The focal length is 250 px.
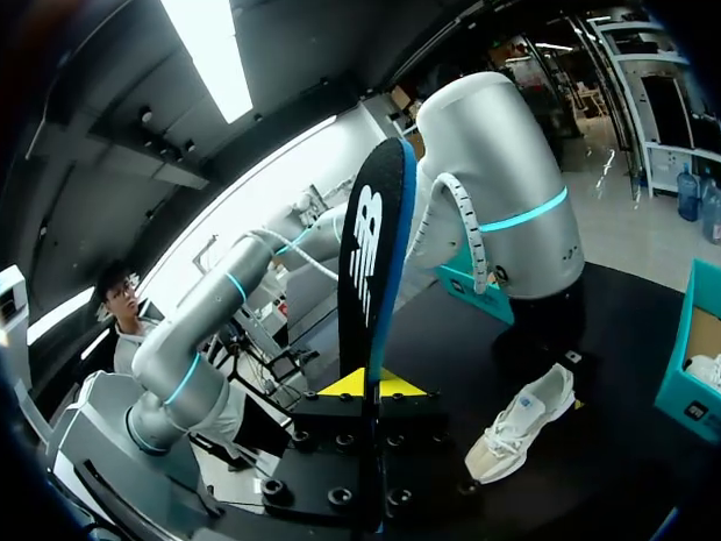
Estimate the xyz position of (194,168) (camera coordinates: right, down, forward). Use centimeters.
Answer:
(-296.3, -183.5, 333.9)

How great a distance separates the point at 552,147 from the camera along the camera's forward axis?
8.925 feet

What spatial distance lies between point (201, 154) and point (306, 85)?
2349mm

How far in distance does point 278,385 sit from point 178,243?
3964 millimetres

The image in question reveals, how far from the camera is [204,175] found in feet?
12.17

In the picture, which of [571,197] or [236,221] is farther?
[236,221]

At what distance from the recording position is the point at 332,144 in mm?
4462

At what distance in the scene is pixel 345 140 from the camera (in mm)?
4508

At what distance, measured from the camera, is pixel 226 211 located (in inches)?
164.99

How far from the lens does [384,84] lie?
410.8 centimetres

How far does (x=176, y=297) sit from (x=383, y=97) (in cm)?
620.4

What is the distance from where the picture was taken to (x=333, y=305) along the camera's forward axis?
138.9 cm

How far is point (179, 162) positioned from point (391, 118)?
4129 millimetres

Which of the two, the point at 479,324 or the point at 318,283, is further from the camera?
the point at 318,283

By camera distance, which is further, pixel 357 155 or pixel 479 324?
pixel 357 155

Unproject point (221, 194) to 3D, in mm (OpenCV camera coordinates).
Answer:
(-2656, -1452, 3967)

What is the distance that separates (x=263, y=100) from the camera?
10.817 feet
